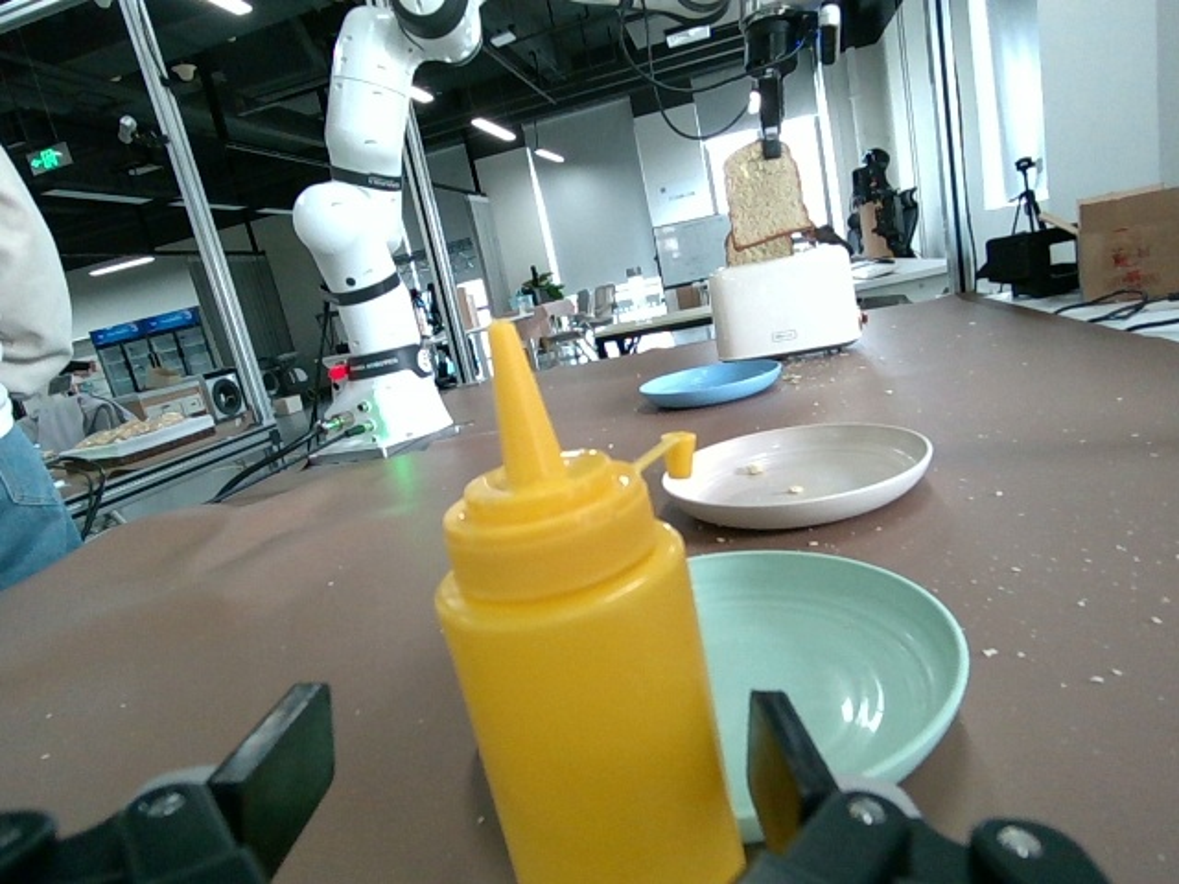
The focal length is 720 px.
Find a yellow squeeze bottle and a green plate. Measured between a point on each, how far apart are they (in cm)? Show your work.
Yellow squeeze bottle: pixel (566, 608), depth ≈ 11.3 cm
Green plate: pixel (870, 658), depth ≈ 30.1 cm
Difference in the image plane ≈ 13.8 cm
Depth difference = 30.1 - 11.3 = 18.8 cm
Total distance = √(difference in the image plane² + depth difference²) = √(13.8² + 18.8²) = 23.3 cm
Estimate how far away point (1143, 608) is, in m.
0.31
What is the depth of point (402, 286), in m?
1.10
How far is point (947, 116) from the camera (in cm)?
138.9
